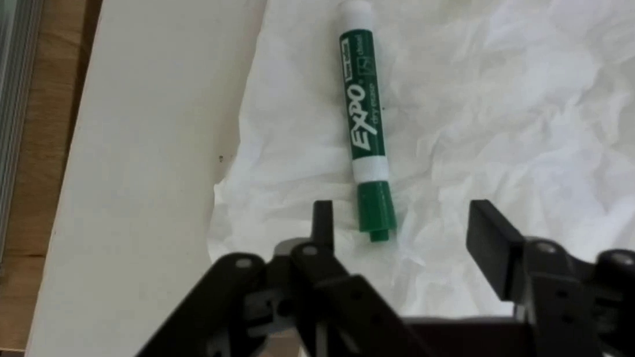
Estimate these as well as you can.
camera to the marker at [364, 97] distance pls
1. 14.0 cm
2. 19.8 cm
2. 19.8 cm
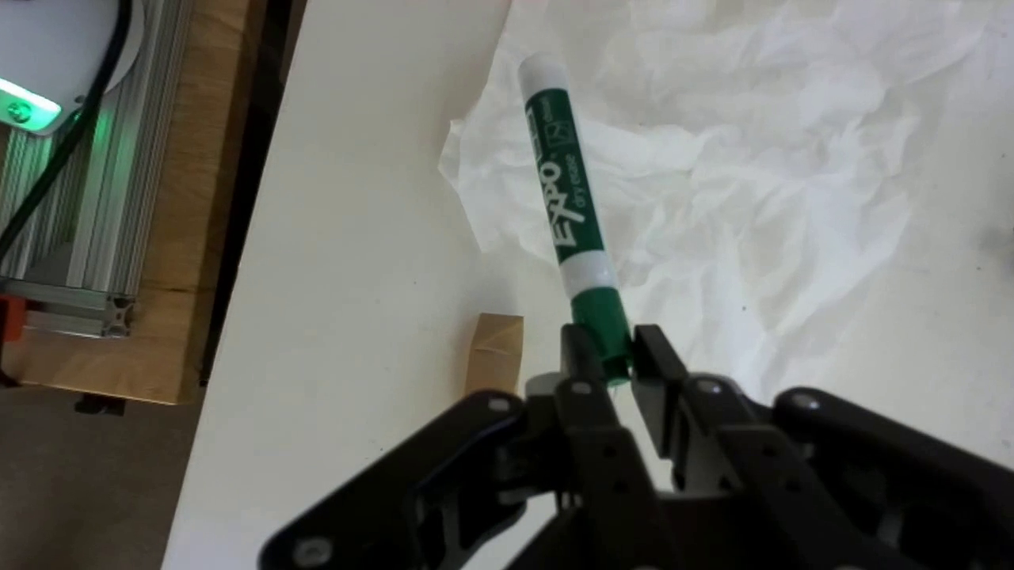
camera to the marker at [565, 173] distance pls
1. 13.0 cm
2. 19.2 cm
2. 19.2 cm
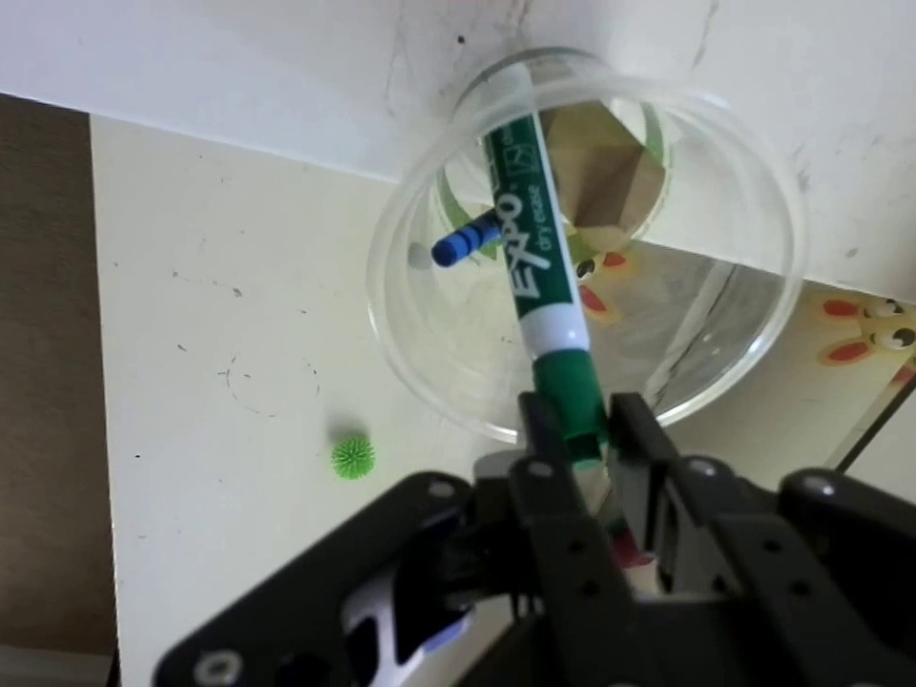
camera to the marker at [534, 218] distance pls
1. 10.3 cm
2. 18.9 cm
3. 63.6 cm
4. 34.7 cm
2. 18.9 cm
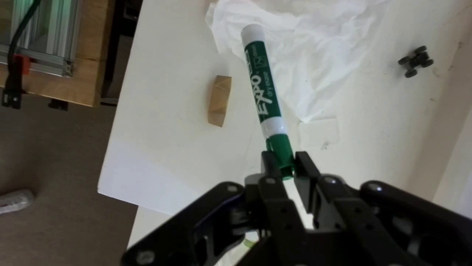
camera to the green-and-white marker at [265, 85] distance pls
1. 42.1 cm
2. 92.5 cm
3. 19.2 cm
3. 19.2 cm
